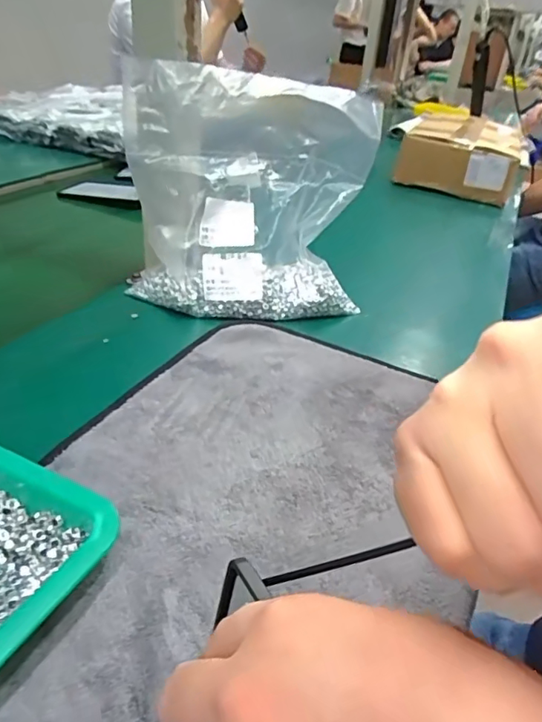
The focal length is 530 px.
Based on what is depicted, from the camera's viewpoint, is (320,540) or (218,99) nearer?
(320,540)

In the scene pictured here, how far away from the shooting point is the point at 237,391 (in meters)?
0.372

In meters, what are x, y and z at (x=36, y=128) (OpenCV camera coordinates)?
(-0.379, -0.375, 0.871)

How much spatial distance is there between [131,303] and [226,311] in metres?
0.084

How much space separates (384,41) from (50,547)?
9.261 feet

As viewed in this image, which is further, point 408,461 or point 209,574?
point 209,574

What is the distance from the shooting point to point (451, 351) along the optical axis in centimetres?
85.6

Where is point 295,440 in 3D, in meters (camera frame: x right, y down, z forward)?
(0.017, 0.052, 0.337)

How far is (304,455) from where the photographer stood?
32.6cm

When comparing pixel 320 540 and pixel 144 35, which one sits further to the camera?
pixel 144 35

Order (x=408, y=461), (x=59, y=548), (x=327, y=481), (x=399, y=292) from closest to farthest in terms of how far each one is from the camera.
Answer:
(x=408, y=461) → (x=59, y=548) → (x=327, y=481) → (x=399, y=292)

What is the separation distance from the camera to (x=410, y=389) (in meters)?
0.389

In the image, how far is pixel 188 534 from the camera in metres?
0.267

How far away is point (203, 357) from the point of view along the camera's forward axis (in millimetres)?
401

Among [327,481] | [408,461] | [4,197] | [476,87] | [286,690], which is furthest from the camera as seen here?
[476,87]

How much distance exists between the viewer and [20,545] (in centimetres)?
24.5

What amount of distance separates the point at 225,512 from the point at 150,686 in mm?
93

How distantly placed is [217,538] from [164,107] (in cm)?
33.2

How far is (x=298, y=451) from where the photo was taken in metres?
0.329

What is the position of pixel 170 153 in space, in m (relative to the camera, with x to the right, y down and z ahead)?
(-0.081, -0.168, 0.434)

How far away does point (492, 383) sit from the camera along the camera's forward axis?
0.426 ft

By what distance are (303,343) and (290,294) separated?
0.057 meters

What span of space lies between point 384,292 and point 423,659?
0.787 metres
